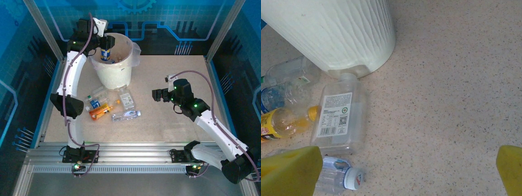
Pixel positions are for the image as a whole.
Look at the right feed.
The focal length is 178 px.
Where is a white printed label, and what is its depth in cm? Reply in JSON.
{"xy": [339, 119], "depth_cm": 32.2}
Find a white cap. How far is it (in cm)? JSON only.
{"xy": [353, 179], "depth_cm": 27.5}
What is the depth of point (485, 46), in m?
0.41
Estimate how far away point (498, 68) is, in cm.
37.1
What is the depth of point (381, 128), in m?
0.35
